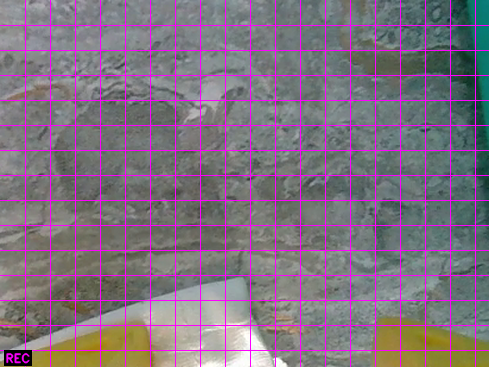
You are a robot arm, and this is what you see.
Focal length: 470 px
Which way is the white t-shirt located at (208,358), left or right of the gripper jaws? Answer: left
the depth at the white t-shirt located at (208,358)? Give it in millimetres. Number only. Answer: 98
